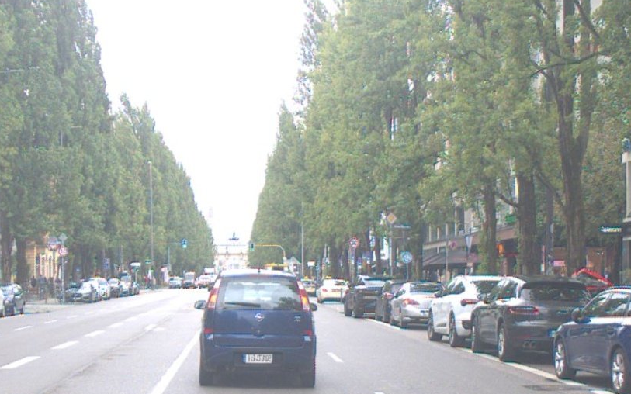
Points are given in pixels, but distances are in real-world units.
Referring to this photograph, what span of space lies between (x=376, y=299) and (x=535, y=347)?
25258 mm

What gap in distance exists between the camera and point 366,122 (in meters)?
80.1

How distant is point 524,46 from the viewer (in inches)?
1576

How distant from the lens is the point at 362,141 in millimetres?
76728

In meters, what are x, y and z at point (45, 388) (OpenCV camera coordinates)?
(-3.71, 2.51, 16.99)

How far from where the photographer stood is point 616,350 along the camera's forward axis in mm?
16737

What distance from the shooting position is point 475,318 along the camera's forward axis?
2758 cm

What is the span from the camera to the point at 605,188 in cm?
6007

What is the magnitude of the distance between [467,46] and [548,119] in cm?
600

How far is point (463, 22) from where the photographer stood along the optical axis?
47705 millimetres

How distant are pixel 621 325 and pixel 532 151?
22.4 meters

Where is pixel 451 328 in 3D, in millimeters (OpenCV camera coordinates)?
(3187, 2951, 29559)

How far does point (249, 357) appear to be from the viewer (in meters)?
16.9

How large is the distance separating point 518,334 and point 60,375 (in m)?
8.87

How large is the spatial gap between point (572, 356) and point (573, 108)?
70.7 feet

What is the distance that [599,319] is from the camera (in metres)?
18.7

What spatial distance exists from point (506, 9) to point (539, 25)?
38.8 inches

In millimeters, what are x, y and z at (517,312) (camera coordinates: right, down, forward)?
(3775, 2080, 23583)
